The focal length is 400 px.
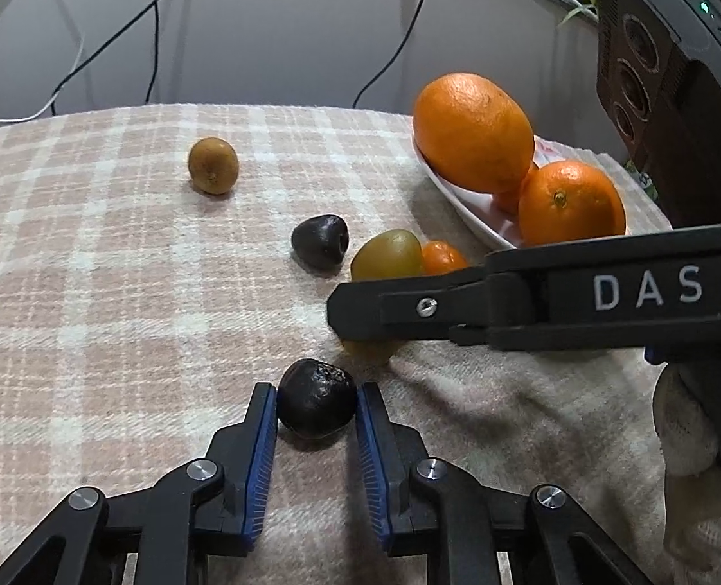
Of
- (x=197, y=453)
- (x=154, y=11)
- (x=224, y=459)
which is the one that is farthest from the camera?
(x=154, y=11)

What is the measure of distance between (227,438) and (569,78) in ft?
2.32

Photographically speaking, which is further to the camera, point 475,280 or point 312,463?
point 312,463

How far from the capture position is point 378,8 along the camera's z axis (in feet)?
1.22

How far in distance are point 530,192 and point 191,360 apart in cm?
18.0

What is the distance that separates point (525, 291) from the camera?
0.07 meters

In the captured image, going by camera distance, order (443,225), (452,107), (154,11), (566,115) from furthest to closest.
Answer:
(566,115) → (154,11) → (443,225) → (452,107)

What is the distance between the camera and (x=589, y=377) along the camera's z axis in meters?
0.18

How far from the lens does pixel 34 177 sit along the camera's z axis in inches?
6.37

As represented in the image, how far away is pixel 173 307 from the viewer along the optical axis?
0.470 ft

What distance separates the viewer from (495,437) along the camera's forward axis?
0.475 feet

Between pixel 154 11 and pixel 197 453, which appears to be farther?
pixel 154 11

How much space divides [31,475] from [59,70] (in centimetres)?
42.0

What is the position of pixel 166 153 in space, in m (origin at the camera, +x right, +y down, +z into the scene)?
(-0.111, -0.082, 0.201)

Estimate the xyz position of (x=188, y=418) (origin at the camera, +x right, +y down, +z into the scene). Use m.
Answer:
(-0.057, 0.042, 0.118)

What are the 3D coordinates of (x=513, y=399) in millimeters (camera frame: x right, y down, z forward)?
(68, 46, 160)

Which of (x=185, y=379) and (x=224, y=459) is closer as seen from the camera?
(x=224, y=459)

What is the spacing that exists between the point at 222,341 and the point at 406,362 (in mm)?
74

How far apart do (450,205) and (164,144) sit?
0.603 feet

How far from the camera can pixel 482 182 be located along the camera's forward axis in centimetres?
19.4

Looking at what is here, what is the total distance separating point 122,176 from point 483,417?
0.21 m

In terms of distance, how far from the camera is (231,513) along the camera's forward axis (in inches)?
2.69

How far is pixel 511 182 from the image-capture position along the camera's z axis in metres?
0.20
